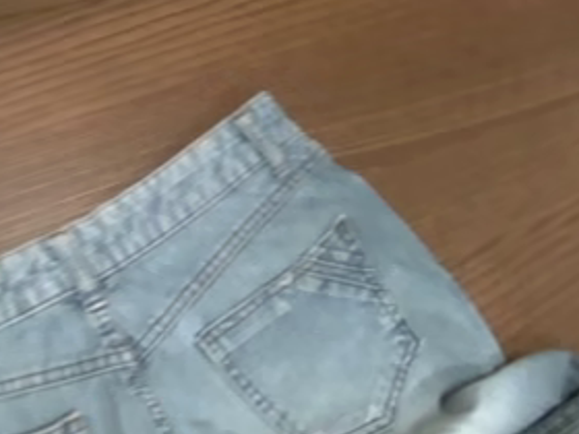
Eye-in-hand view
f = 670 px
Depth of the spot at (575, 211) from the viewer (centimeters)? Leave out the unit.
58.9
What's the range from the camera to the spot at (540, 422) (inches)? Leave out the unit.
19.5
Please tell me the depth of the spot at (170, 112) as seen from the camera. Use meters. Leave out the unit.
0.453
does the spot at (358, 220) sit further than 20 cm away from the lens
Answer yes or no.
Yes
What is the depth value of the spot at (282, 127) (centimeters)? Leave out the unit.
46.8
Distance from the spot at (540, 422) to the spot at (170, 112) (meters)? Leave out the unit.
0.339
